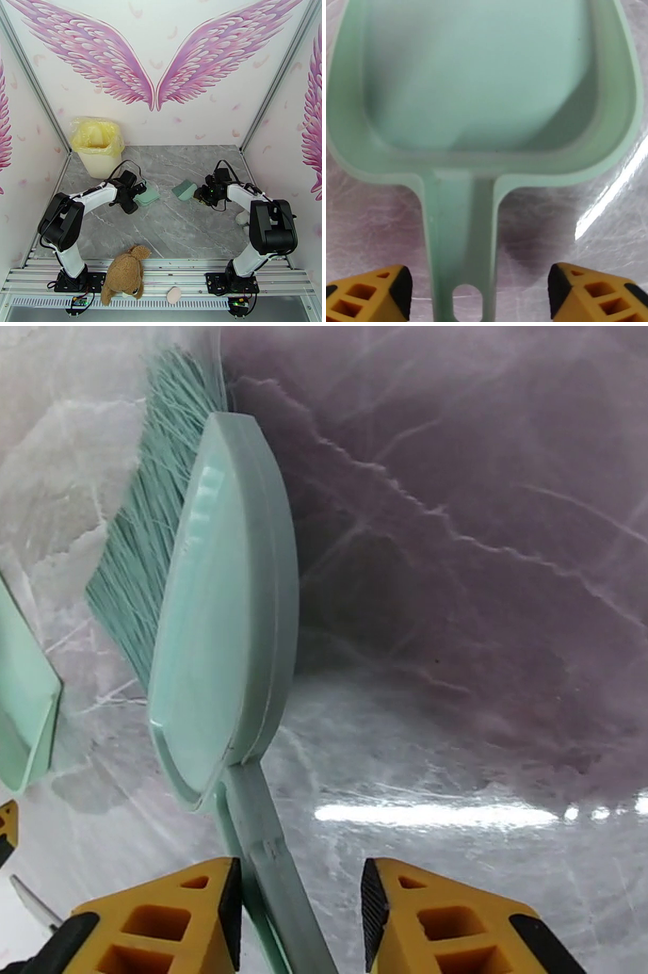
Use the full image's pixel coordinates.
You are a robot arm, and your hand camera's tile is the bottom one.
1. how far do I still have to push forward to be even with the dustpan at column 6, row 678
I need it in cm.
18.3 centimeters
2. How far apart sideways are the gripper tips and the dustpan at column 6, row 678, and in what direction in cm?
left 22.2 centimeters
